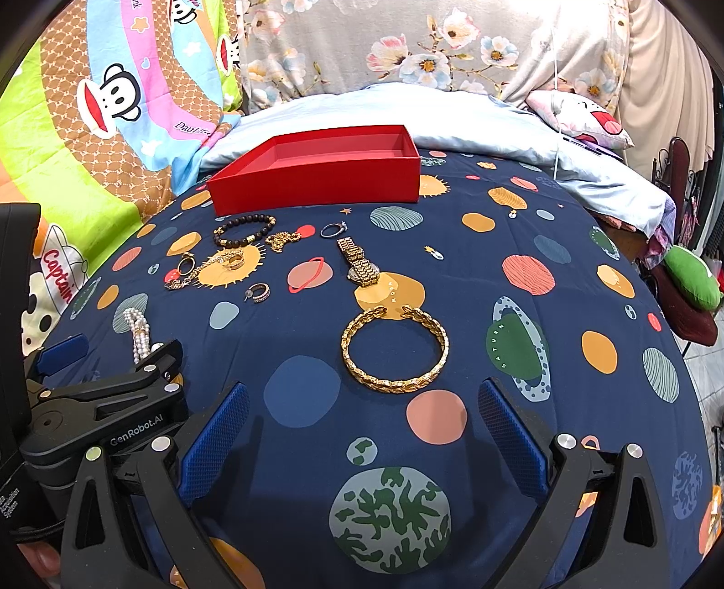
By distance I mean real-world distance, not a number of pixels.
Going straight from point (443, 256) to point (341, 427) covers 0.15 metres.
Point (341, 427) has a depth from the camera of 0.13 metres.
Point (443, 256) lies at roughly 0.22 metres from the camera.
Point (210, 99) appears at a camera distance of 0.61 metres.
